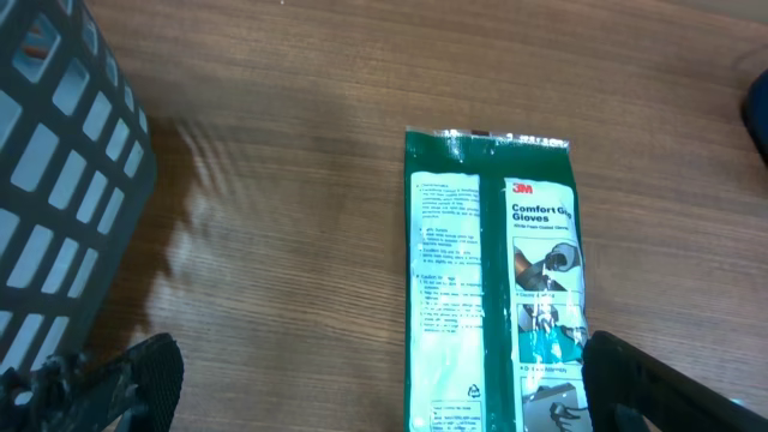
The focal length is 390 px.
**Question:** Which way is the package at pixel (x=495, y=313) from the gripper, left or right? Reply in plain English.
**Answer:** Relative to the end effector, the package at pixel (x=495, y=313) falls on the right.

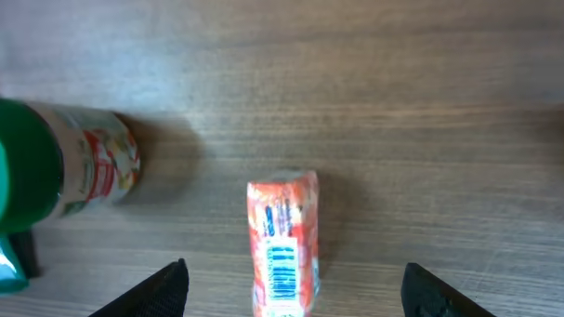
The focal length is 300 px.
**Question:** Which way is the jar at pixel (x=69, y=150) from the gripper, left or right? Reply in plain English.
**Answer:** Relative to the end effector, the jar at pixel (x=69, y=150) falls on the left.

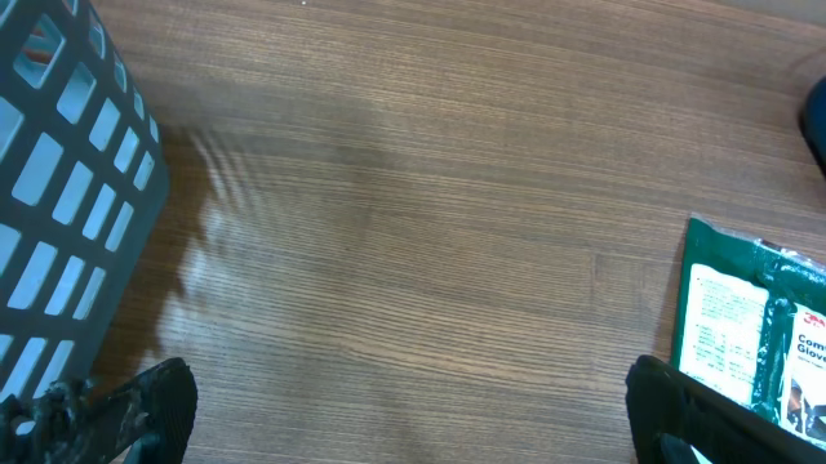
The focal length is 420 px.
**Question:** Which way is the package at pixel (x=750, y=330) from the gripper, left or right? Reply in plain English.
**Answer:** Relative to the end effector, the package at pixel (x=750, y=330) falls on the right.

